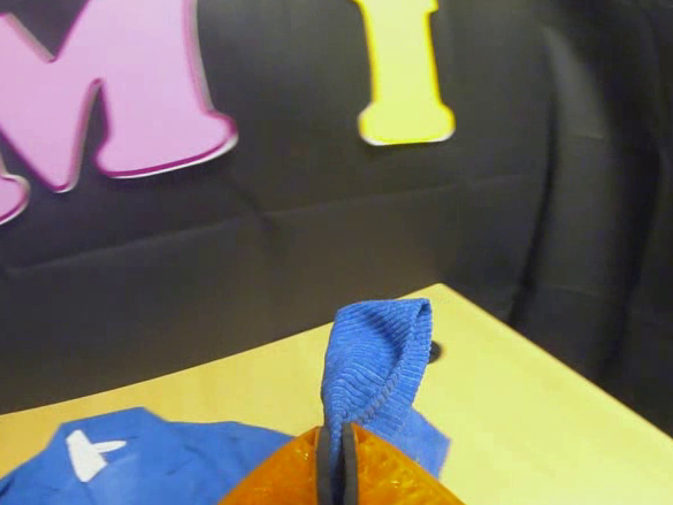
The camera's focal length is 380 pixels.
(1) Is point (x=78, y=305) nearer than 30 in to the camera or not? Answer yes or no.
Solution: Yes
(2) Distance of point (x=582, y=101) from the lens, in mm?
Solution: That's 573 mm.
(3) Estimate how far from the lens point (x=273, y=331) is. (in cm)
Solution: Depth: 53.2 cm.
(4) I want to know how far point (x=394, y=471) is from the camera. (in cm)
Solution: I'd say 9.5 cm.
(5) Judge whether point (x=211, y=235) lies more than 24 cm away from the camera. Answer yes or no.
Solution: Yes
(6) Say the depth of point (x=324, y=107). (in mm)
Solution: Looks like 411 mm.
